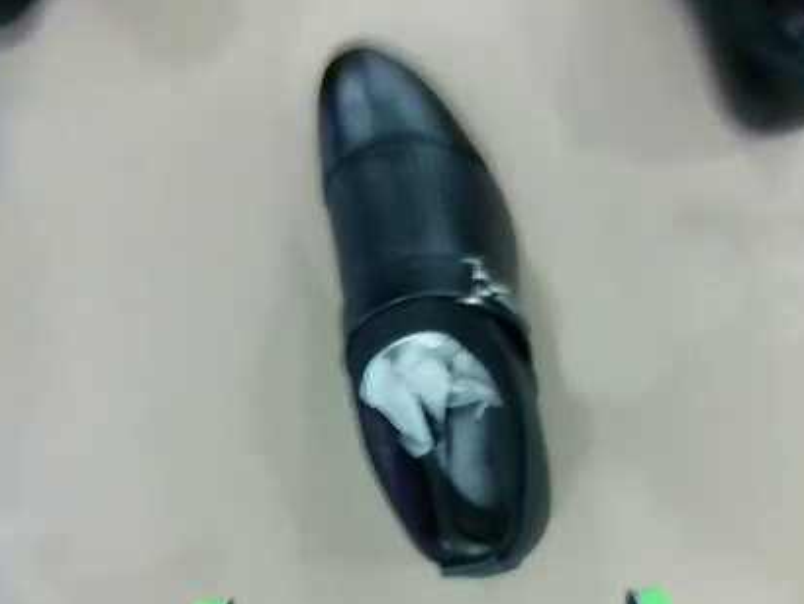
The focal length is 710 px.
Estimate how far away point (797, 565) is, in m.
0.352
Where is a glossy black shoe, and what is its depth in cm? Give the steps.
Position in the image: (426, 297)
Endpoints: (341, 323), (512, 297)
Size in pixels = √((512 - 341)² + (323 - 297)²) = 173 px
True size ≈ 7.5 cm
Depth = focal length · true size / size in pixels = 710 · 7.5 / 173 = 30.8 cm
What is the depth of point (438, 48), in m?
0.360
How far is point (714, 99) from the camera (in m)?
0.333
